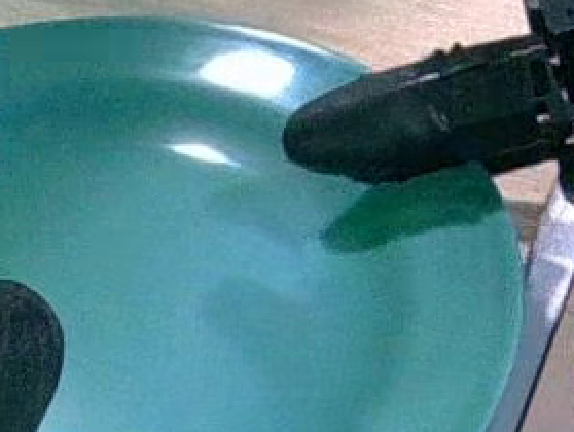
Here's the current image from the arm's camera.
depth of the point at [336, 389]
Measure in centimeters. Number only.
21

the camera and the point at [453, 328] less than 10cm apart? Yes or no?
No

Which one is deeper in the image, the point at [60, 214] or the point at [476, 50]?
point at [60, 214]

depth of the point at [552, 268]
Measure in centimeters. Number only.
27

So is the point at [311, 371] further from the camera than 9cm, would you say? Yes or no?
Yes

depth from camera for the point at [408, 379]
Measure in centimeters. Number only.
20

